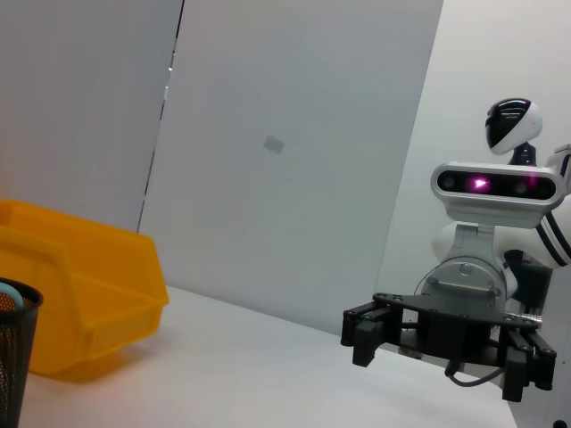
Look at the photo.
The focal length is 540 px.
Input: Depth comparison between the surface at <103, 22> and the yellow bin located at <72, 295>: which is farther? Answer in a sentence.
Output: Comparing the surface at <103, 22> with the yellow bin located at <72, 295>, the object at greater depth is the surface at <103, 22>.
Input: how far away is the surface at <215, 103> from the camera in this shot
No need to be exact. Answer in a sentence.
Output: From where the picture was taken, the surface at <215, 103> is about 87 cm away.
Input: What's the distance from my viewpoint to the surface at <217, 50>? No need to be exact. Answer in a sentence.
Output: From where the picture was taken, the surface at <217, 50> is about 87 cm away.
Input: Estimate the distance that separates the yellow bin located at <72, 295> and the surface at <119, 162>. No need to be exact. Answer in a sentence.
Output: A straight line from the yellow bin located at <72, 295> to the surface at <119, 162> would be 41 cm long.
